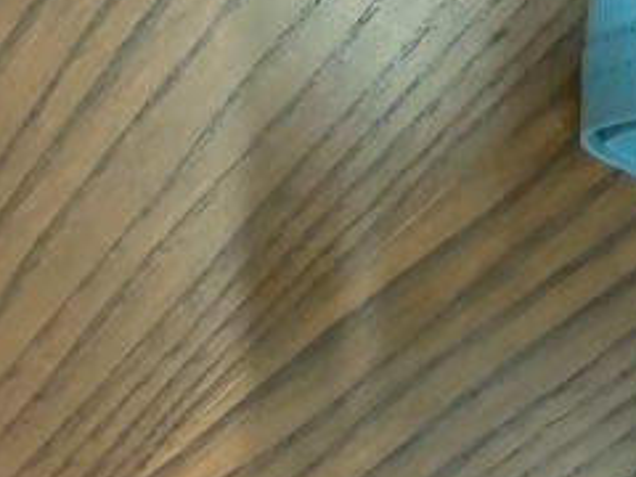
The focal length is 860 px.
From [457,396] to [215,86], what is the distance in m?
0.078

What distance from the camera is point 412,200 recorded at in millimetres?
165

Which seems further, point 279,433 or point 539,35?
point 279,433

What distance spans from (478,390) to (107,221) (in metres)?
0.083

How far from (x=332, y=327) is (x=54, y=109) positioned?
0.072m

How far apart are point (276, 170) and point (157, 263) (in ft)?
0.108

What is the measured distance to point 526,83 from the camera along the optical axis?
15.4 centimetres

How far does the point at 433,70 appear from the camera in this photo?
6.20 inches

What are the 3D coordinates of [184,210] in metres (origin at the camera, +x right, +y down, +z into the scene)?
(-0.027, -0.006, 0.176)

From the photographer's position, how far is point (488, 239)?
16.3 centimetres

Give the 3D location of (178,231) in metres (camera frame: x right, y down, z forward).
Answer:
(-0.028, -0.002, 0.177)

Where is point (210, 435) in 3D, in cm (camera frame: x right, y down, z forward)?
(-2.2, 4.2, 18.8)

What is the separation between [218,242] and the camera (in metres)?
0.176

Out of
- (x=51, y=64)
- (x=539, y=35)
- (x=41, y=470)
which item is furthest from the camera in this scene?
(x=41, y=470)

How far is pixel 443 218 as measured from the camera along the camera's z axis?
0.164 meters

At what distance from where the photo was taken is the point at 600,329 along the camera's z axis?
163 millimetres

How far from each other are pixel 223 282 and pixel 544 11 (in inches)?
3.24

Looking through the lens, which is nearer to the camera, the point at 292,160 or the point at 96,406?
the point at 292,160

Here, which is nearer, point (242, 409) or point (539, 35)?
point (539, 35)

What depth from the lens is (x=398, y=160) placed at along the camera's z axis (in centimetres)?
16.3

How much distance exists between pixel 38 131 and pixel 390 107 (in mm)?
73

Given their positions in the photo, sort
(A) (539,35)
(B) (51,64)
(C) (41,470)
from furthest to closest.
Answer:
(C) (41,470) > (B) (51,64) > (A) (539,35)

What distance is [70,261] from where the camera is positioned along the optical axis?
0.185 metres
